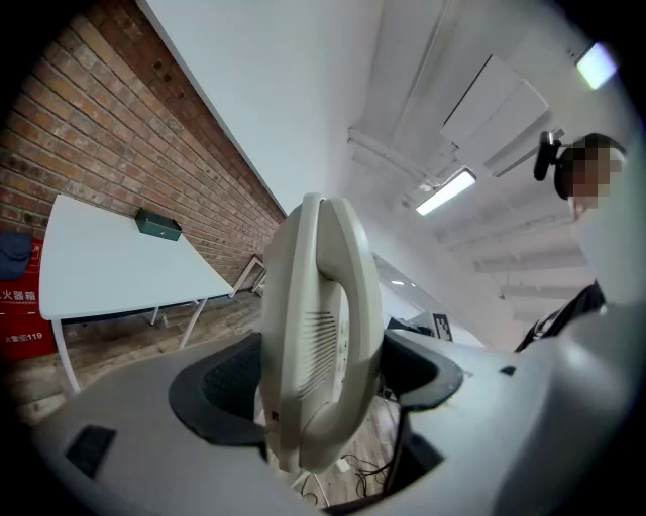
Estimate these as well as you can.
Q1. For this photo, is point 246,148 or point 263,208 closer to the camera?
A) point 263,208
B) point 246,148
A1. B) point 246,148

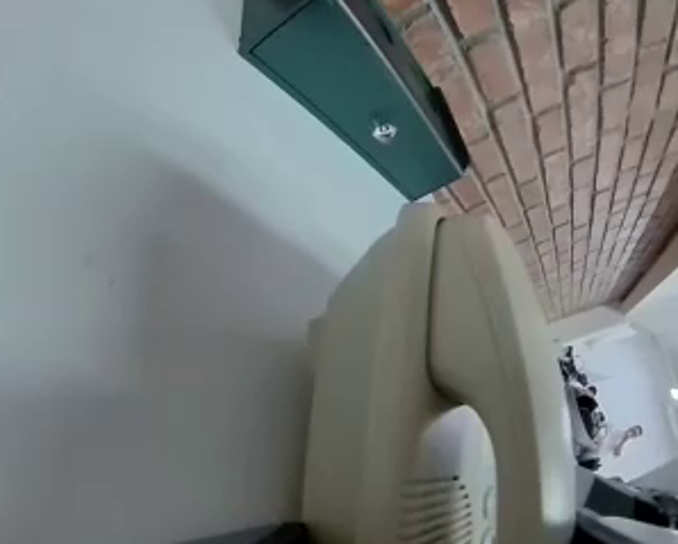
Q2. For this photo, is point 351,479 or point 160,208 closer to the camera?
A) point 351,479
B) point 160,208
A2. A) point 351,479

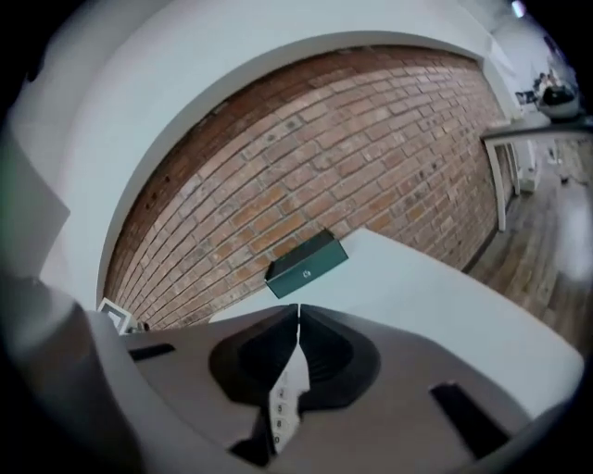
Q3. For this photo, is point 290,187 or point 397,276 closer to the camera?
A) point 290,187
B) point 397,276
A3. B) point 397,276

